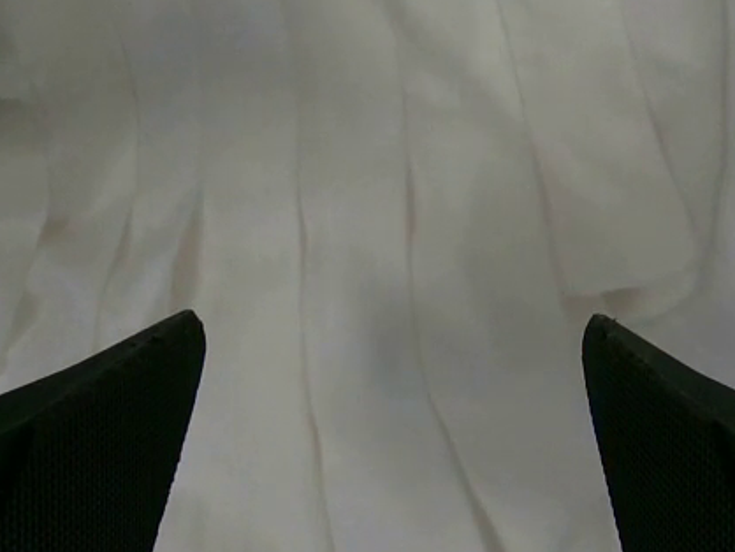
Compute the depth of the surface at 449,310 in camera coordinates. 10.7 in
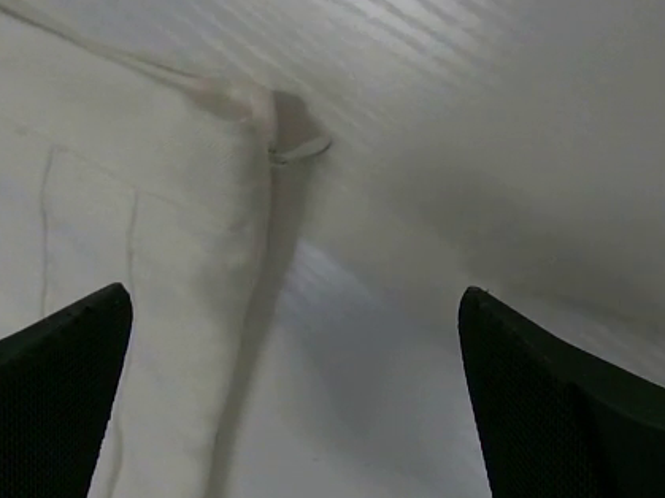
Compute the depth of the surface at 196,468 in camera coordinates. 8.3 in
